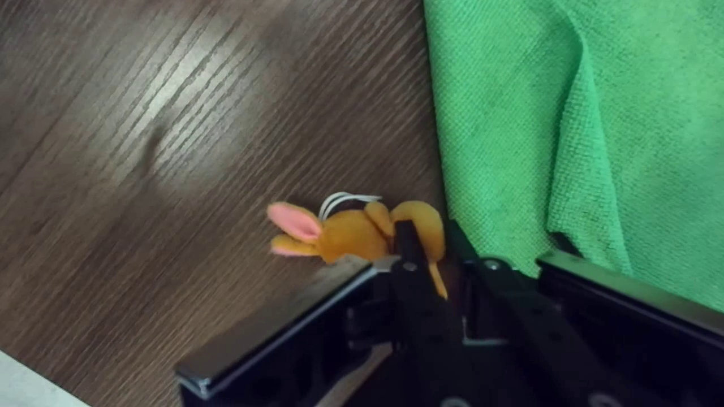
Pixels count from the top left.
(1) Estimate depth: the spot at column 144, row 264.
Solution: 199mm
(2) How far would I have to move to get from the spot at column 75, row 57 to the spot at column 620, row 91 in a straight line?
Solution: 235mm
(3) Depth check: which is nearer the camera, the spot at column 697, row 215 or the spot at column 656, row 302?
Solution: the spot at column 656, row 302
